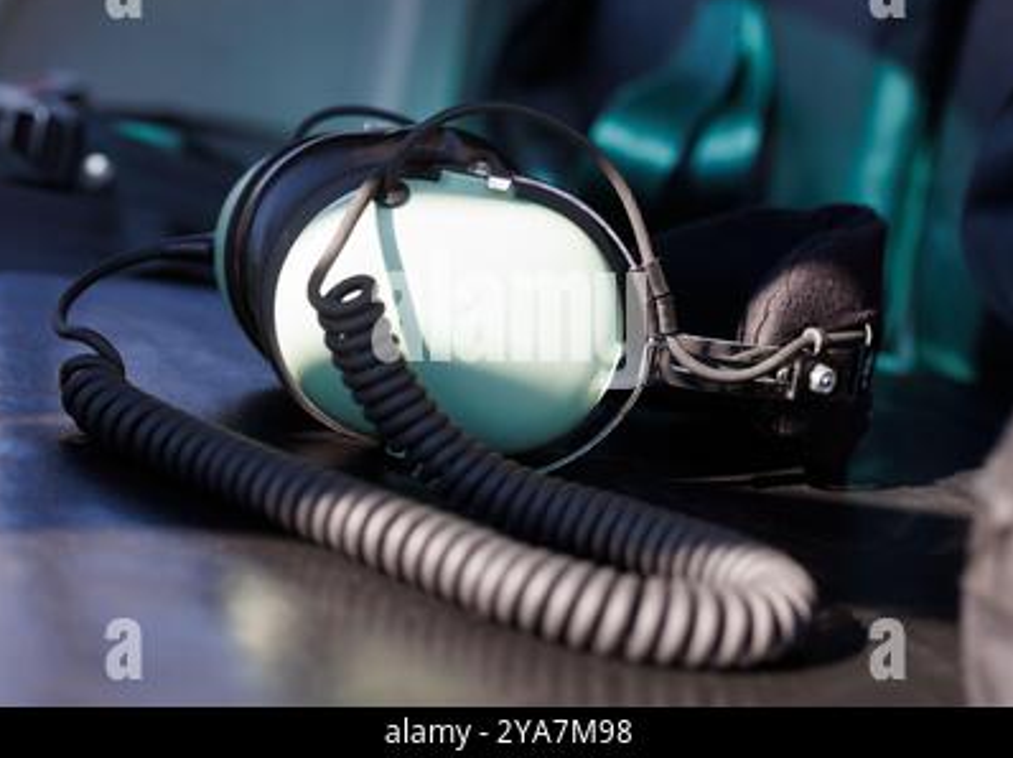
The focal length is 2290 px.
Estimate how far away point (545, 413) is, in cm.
70.3
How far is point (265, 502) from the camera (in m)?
0.65
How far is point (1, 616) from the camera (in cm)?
59.1
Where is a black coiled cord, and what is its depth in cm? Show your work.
Location: (474, 487)
Edge pixels: (57, 329), (795, 639)
Span in pixels = sqrt((795 - 57)^2 + (639 - 329)^2) = 800 px
Physical span: about 22.0 cm
Distance from the camera = focal length * physical span / span in pixels = 2290 * 22.0 / 800 = 63.0 cm
